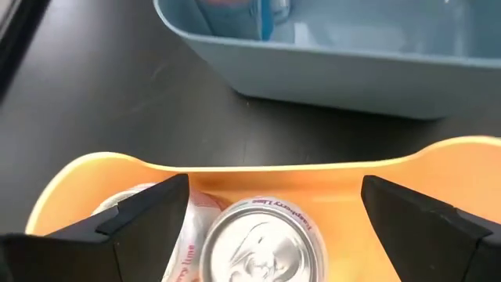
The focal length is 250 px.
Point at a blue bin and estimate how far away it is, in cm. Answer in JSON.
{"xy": [388, 57], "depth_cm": 13.1}
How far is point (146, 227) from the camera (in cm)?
7.3
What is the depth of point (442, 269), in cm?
6.7
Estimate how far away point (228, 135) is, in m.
0.273
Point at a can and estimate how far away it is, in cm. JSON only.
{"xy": [268, 242], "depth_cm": 12.6}
